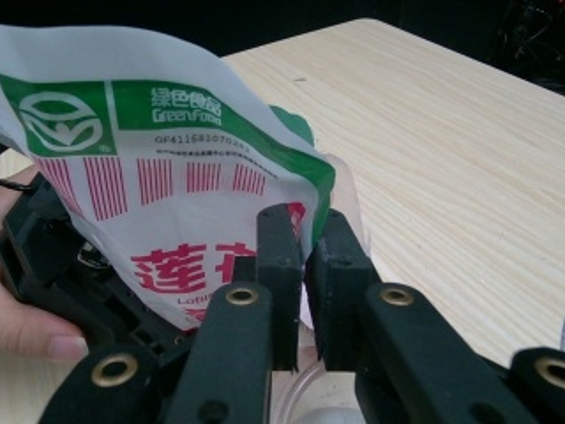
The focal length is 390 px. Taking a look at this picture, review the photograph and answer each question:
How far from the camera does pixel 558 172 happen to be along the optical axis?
0.347m

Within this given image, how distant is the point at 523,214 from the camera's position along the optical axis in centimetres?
30.9

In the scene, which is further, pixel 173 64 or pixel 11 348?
pixel 11 348

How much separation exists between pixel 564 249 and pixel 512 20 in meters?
1.613

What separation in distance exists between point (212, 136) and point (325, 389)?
0.559 ft

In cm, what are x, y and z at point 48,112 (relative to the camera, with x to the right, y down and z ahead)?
(-6.2, -2.6, 9.8)

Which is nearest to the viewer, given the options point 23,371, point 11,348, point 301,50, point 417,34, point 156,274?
point 156,274

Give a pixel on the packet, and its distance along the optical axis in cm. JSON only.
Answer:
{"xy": [156, 204], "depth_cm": 10.5}

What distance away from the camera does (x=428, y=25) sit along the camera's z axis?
4.640ft

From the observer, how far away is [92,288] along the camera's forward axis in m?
0.167

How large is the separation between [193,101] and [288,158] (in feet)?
0.087

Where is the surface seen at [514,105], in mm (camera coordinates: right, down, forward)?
(251, -116, 426)

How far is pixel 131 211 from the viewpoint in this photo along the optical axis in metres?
0.103

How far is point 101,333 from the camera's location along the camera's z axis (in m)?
0.166

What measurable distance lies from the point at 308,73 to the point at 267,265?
0.439 m

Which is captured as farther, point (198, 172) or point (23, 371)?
point (23, 371)

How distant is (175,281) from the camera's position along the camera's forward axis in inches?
4.94

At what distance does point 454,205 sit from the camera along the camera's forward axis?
315mm
